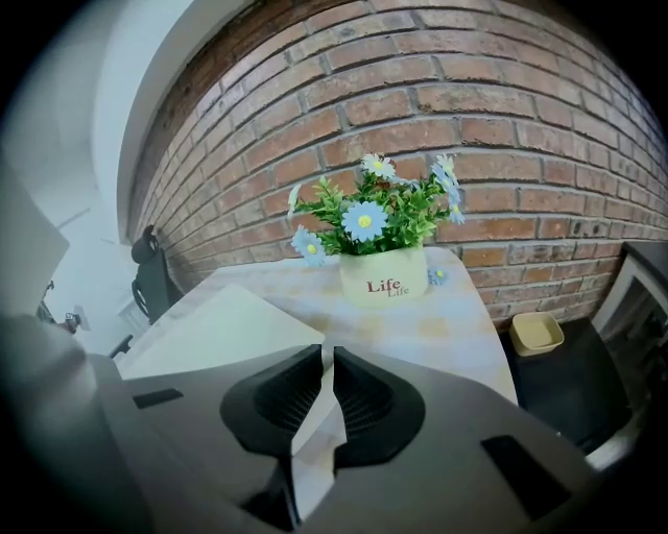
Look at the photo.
| pixel [362, 272] distance from viewpoint | 18.3 centimeters. |
| the small flower pot at [383, 276] camera depth | 17.6 centimeters. |
